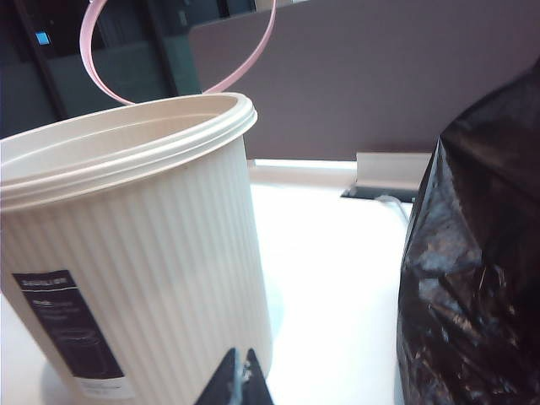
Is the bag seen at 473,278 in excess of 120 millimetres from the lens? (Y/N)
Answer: Y
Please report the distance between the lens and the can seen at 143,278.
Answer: 248 millimetres
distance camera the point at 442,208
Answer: 333 millimetres
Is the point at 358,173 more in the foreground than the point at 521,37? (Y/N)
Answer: N
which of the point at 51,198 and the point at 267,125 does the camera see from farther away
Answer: The point at 267,125
